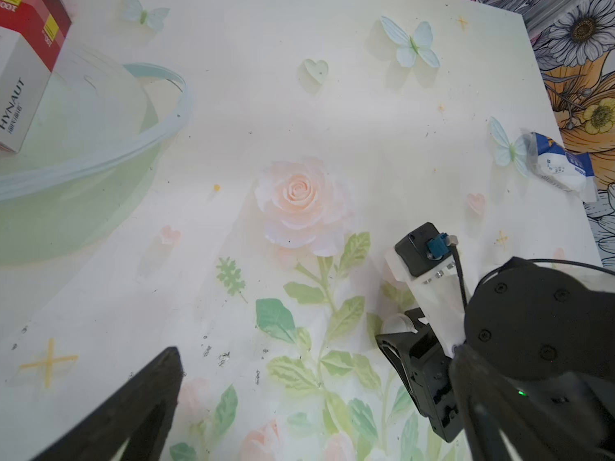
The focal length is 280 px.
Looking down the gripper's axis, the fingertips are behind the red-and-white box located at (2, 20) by 18.1 cm.
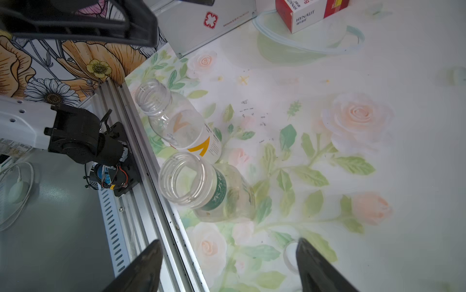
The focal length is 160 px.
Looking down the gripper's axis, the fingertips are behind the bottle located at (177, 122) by 14.9 cm.
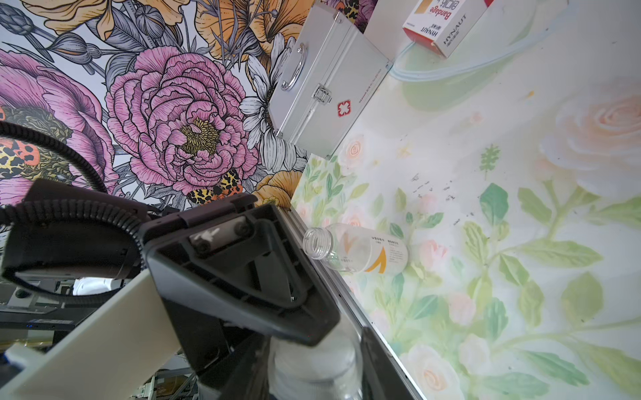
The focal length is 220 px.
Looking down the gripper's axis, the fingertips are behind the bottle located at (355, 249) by 19.3 cm.
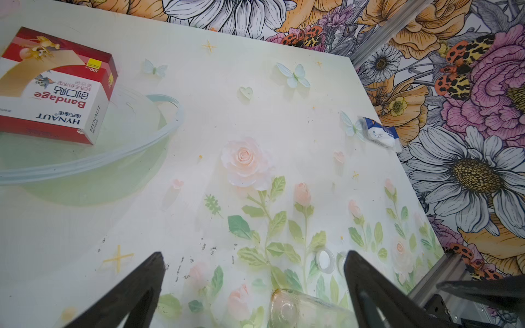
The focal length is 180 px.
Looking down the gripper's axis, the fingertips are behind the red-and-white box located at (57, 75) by 20.8 cm.
